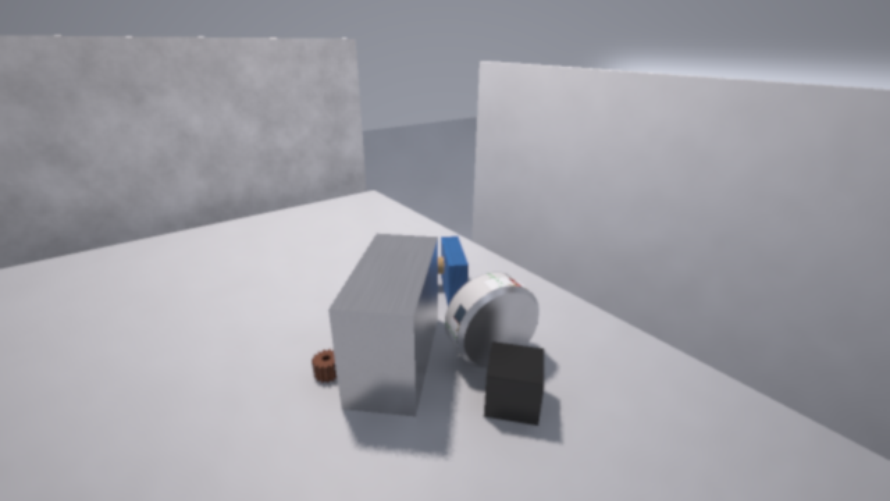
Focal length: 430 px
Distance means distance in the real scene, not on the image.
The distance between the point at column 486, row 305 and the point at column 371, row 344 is 10.1 centimeters.
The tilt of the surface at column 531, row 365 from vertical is 90 deg.
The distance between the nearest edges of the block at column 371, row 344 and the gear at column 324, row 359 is 1.2 centimeters.
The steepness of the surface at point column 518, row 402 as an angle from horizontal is 90 deg.
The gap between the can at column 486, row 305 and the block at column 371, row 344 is 1.4 centimeters.
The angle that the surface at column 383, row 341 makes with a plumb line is 0 deg.
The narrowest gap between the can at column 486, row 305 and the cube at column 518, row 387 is 1.0 centimeters.
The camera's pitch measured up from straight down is 64 deg.
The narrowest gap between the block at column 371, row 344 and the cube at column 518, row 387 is 5.4 centimeters.
